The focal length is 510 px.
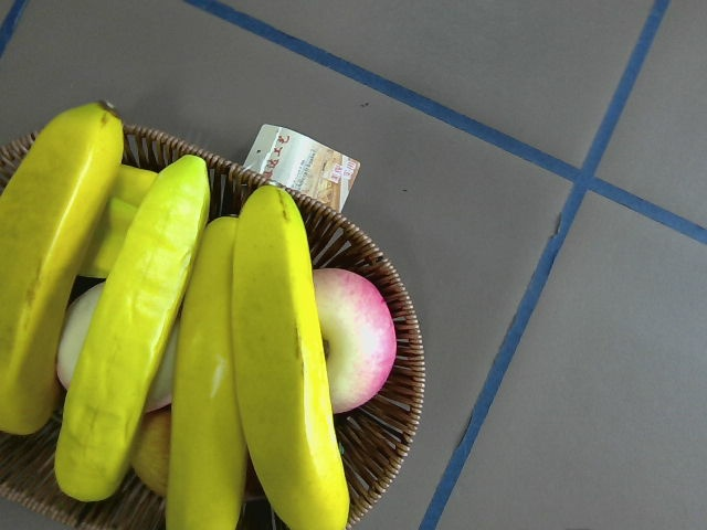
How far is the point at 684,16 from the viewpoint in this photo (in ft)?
1.177

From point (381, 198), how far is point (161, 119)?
0.158 m

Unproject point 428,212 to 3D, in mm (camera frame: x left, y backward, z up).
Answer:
(-50, -350, 35)

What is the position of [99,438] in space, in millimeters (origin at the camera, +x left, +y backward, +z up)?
(116, -231, -80)

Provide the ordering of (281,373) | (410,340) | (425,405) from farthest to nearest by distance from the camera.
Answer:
(425,405) → (410,340) → (281,373)

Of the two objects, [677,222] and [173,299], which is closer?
[173,299]

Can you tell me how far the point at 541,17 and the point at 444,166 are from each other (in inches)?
4.96

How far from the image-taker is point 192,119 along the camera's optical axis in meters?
0.347

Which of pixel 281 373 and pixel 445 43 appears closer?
pixel 281 373

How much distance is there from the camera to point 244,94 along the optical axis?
349mm

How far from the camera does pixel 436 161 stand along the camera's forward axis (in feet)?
1.152

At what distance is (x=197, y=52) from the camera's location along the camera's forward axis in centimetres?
34.9

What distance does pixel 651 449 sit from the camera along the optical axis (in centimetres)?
34.9

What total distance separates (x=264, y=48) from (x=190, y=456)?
26.4 centimetres

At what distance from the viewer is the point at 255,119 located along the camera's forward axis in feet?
1.144

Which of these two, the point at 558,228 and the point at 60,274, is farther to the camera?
the point at 558,228

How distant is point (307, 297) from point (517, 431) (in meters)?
0.198

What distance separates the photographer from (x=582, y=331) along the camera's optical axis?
350mm

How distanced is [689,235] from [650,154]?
0.063 m

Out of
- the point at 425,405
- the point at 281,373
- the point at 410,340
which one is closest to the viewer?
the point at 281,373

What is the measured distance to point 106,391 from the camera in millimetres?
229

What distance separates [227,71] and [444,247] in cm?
19.2

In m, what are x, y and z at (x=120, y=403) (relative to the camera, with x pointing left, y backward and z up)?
(0.106, -0.231, -0.063)
